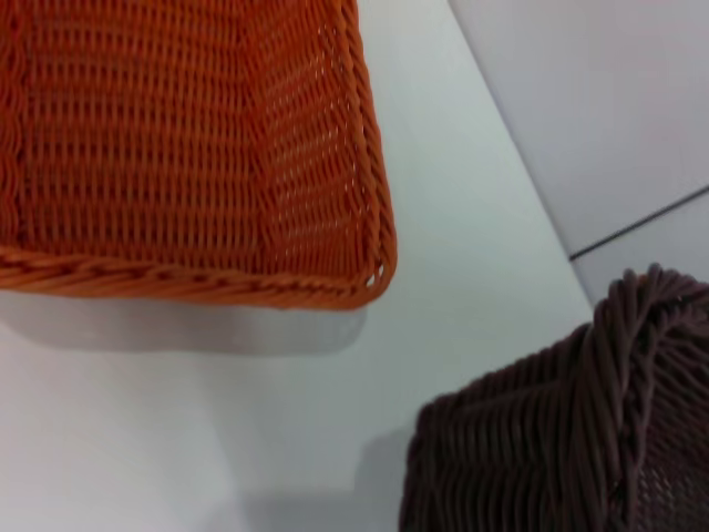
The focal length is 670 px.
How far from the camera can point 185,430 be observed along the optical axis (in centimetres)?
33.4

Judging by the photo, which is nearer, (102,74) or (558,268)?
(102,74)

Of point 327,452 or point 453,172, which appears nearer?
point 327,452

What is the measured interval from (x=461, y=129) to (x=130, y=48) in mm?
249

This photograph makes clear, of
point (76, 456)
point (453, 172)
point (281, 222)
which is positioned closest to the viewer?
point (76, 456)

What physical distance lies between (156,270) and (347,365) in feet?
0.511

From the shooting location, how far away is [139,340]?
0.338 meters

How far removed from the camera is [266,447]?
1.154 feet

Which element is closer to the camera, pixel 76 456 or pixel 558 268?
pixel 76 456

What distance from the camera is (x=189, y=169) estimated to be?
38.2cm

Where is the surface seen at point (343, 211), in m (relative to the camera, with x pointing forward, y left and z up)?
(0.364, 0.010, 0.031)

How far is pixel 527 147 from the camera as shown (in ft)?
1.849

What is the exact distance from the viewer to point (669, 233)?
0.492m

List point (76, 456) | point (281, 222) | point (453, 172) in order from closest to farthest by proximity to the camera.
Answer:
point (76, 456), point (281, 222), point (453, 172)

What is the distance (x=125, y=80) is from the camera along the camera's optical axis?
15.01 inches

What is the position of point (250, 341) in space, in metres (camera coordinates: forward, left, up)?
(0.368, 0.061, -0.041)

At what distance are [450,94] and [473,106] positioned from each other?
0.023 meters

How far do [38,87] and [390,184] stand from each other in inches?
8.68

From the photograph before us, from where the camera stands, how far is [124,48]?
0.388 metres

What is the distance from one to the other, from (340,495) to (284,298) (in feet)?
0.429

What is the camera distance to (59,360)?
0.317 metres

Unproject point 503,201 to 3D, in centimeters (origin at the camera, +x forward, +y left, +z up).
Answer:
(51.5, -10.9, 5.1)

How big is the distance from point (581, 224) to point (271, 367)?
0.987 feet
